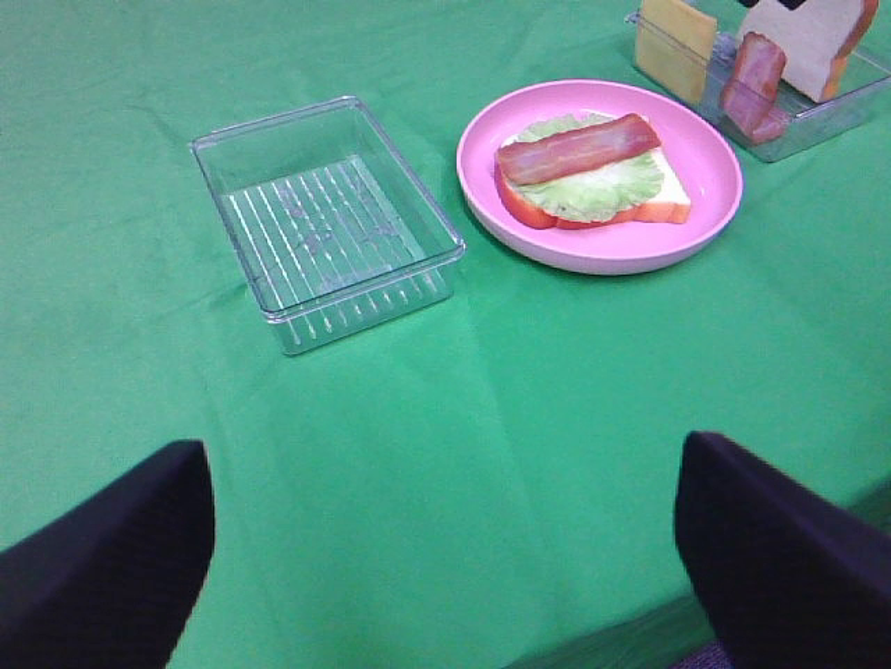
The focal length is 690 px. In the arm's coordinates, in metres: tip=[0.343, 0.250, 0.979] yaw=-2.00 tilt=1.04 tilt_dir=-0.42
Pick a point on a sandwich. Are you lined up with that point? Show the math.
Sandwich: at (592, 170)
Going straight down, the gripper lands: below the image
Gap right in the image ≈ 0.116 m
Gap up in the image ≈ 0.354 m
Image right, in the arm's axes = (cos(yaw), sin(yaw)) = (cos(-2.00), sin(-2.00)) = (-0.416, -0.909)
Image up, in the arm's axes = (-sin(yaw), cos(yaw)) = (0.909, -0.416)
Move = gap right × image right + gap up × image up = 0.116 × (-0.416, -0.909) + 0.354 × (0.909, -0.416) = (0.274, -0.253) m
Target = tip + move = (0.343, 0.250) + (0.274, -0.253) = (0.617, -0.003) m
Length of the move = √(0.274² + (-0.253)²) = 0.373 m
Lined up (within 0.02 m)? 0.373 ≥ 0.02, so no
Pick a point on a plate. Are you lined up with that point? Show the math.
Plate: at (629, 247)
Going straight down, the gripper lands: below the image
Gap right in the image ≈ 0.139 m
Gap up in the image ≈ 0.294 m
Image right, in the arm's axes = (cos(yaw), sin(yaw)) = (cos(-2.00), sin(-2.00)) = (-0.416, -0.909)
Image up, in the arm's axes = (-sin(yaw), cos(yaw)) = (0.909, -0.416)
Move = gap right × image right + gap up × image up = 0.139 × (-0.416, -0.909) + 0.294 × (0.909, -0.416) = (0.209, -0.249) m
Target = tip + move = (0.343, 0.250) + (0.209, -0.249) = (0.552, 0.001) m
Length of the move = √(0.209² + (-0.249)²) = 0.325 m
Lined up (within 0.02 m)? 0.325 ≥ 0.02, so no
